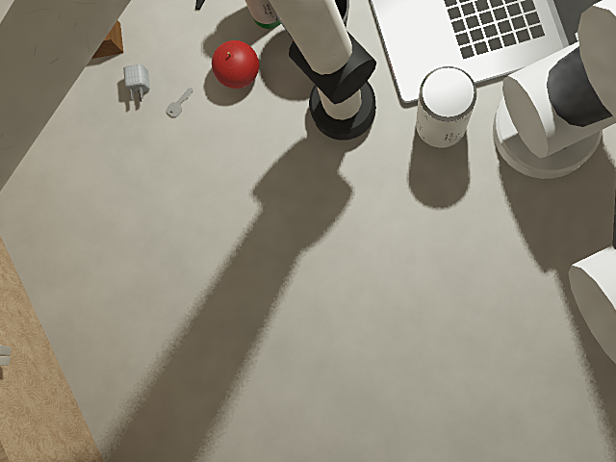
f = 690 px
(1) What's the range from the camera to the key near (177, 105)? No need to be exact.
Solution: 947 millimetres
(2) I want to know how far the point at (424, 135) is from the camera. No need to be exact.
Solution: 869 millimetres
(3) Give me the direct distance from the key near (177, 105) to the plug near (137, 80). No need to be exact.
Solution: 60 millimetres
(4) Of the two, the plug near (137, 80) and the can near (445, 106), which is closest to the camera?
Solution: the can
